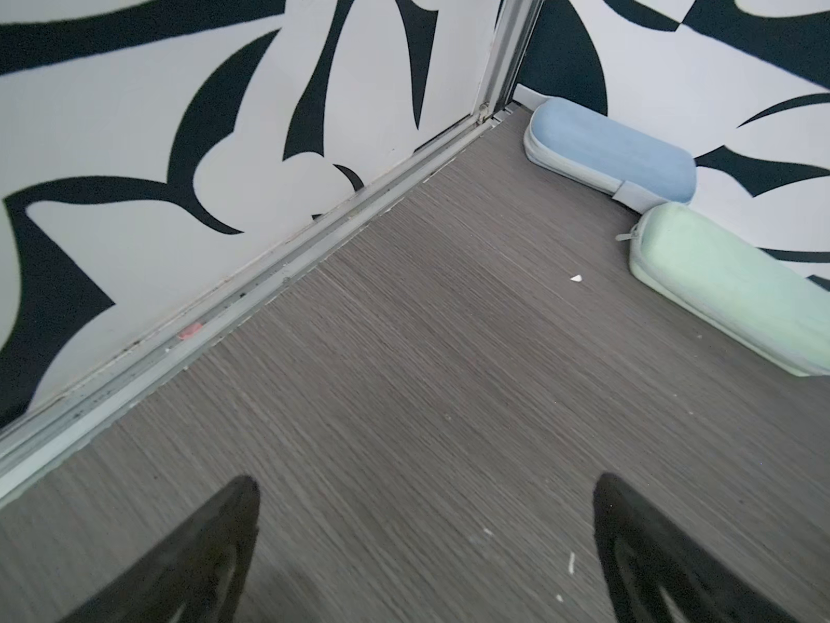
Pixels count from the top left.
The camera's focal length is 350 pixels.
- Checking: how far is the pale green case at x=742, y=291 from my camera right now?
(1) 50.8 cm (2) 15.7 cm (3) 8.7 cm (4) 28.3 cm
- (4) 28.3 cm
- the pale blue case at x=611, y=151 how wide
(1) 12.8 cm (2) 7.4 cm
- (2) 7.4 cm
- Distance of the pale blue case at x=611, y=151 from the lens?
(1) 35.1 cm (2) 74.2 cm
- (1) 35.1 cm
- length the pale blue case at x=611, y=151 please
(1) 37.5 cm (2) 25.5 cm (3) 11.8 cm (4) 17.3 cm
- (4) 17.3 cm
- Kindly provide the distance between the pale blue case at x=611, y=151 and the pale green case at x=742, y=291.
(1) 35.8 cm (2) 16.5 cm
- (2) 16.5 cm
